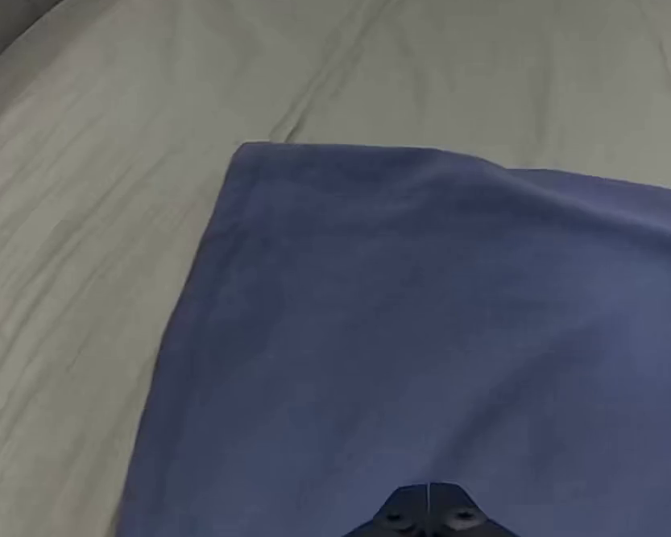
pixel 62,404 distance to camera:
0.201 metres.
pixel 340,137 camera range:
0.285 metres.
camera-to-pixel 668,275 distance:
0.199 metres.
